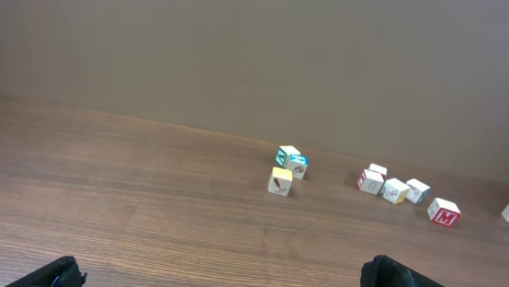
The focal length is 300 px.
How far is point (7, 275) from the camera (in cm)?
26.7
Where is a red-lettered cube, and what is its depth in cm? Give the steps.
Location: (443, 210)
Opposite edges: (440, 223), (448, 200)
Apparent size = √((448 − 440)² + (223 − 200)²) = 24 px
Actual size ≈ 3.8 cm
Depth = focal length × actual size / apparent size = 300 × 3.8 / 24 = 47.5 cm
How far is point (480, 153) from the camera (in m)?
0.649
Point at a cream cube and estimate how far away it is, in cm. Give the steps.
Location: (279, 180)
Opposite edges: (277, 193), (283, 170)
Apparent size = √((283 − 277)² + (193 − 170)²) = 24 px
Actual size ≈ 3.7 cm
Depth = focal length × actual size / apparent size = 300 × 3.7 / 24 = 46.2 cm
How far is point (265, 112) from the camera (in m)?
0.614
